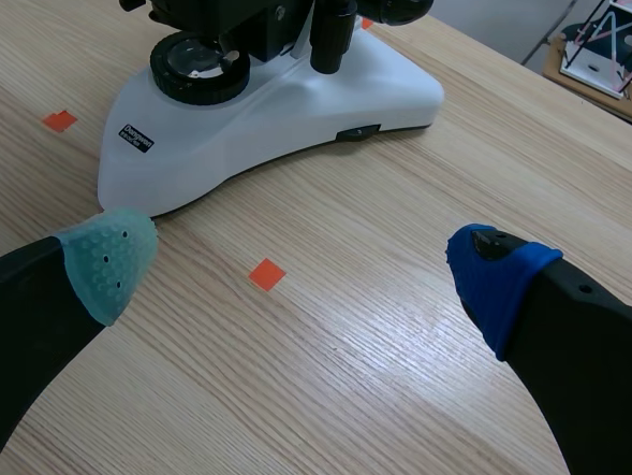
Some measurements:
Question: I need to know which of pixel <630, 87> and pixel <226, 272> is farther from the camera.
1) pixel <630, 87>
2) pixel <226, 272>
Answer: 1)

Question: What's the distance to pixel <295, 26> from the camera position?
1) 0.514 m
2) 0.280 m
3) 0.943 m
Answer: 2)

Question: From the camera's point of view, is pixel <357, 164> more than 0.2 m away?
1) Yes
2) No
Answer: 1)

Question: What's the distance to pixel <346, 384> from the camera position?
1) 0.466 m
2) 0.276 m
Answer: 2)

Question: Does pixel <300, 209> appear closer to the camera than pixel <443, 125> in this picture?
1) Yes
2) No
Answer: 1)

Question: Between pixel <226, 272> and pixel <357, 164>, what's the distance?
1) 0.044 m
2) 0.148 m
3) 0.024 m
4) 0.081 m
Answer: 2)

